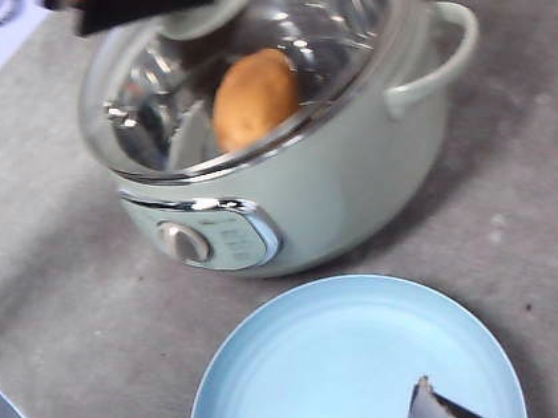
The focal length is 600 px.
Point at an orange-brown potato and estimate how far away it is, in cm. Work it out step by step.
Pixel: (259, 88)
Opposite edges: (214, 117), (296, 76)
Size in the image = sqrt((296 - 214)**2 + (117 - 76)**2) = 92 px
Real size ~ 6.6 cm
Distance = focal length * real size / size in the image = 600 * 6.6 / 92 = 43.0 cm
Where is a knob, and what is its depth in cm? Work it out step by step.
Pixel: (182, 240)
Opposite edges: (158, 230), (208, 255)
Size in the image = sqrt((208 - 158)**2 + (255 - 230)**2) = 56 px
Real size ~ 3.8 cm
Distance = focal length * real size / size in the image = 600 * 3.8 / 56 = 40.7 cm
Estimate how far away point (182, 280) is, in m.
0.505
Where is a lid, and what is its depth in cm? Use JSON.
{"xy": [156, 73], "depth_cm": 47.1}
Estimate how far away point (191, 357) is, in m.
0.462
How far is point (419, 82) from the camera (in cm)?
33.3
